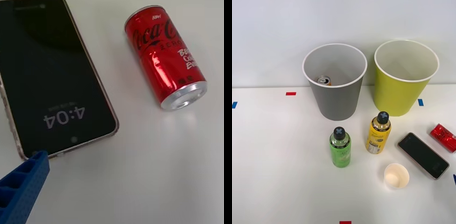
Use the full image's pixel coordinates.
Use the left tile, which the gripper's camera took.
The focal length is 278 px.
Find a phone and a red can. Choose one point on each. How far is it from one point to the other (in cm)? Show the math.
Phone: pixel (46, 72), depth ≈ 23.8 cm
Red can: pixel (165, 56), depth ≈ 27.2 cm
Offset across the image ≈ 10.6 cm
Depth offset = 27.2 − 23.8 = 3.4 cm
Straight-line distance = √(offset across the image² + depth offset²) = √(10.6² + 3.4²) = 11.1 cm
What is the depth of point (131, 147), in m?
0.266
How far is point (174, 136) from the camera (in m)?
0.286
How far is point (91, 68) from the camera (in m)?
0.254
